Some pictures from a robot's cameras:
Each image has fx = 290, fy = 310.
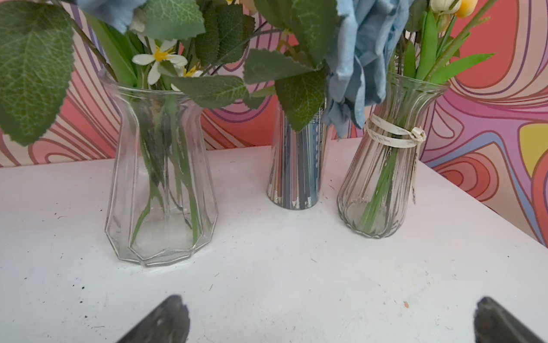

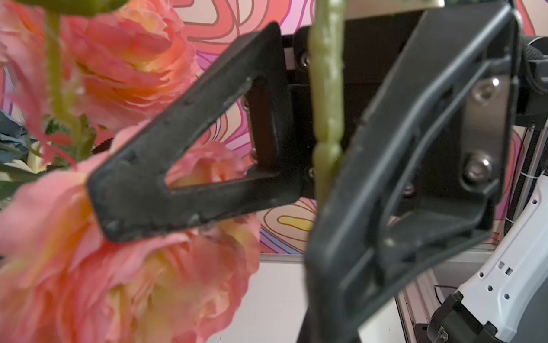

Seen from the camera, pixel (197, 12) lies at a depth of 54 cm.
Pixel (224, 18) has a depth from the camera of 53 cm.
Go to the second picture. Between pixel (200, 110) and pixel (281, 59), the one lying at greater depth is pixel (281, 59).
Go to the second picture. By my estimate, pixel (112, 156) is 8 cm from the camera.
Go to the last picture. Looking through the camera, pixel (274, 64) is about 10 cm away.
